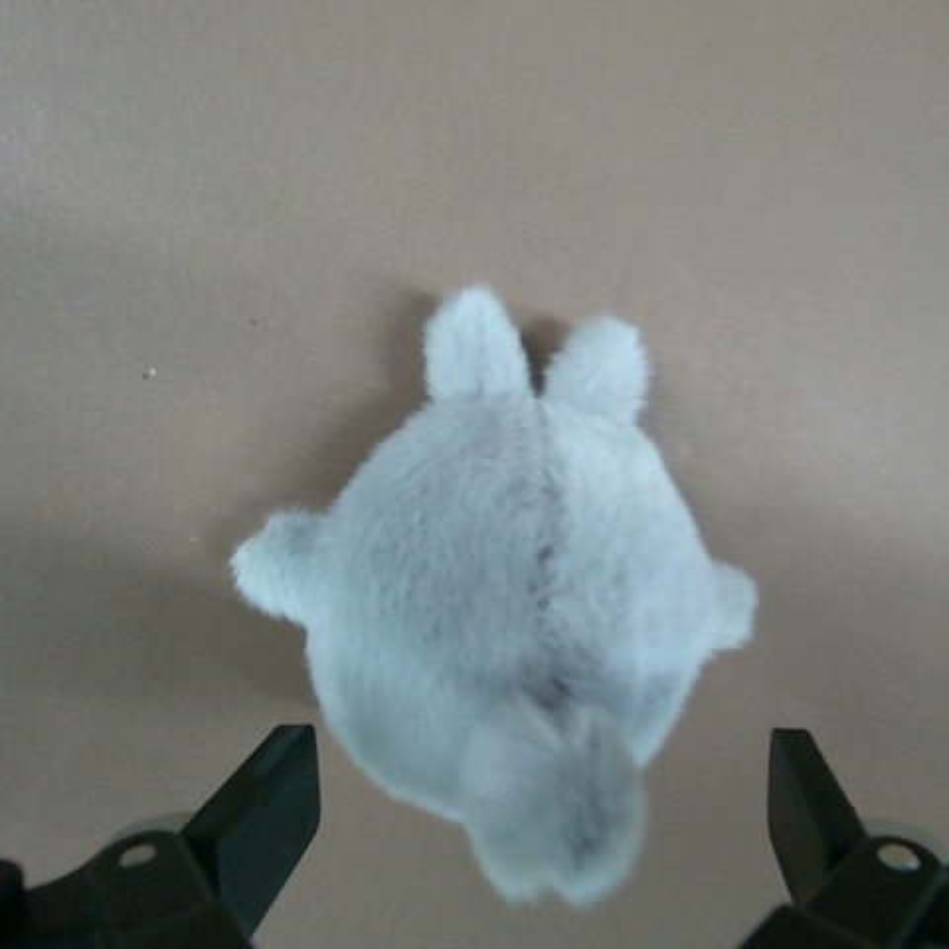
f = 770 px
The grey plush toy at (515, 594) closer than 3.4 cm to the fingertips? No
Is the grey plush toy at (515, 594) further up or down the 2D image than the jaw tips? Up
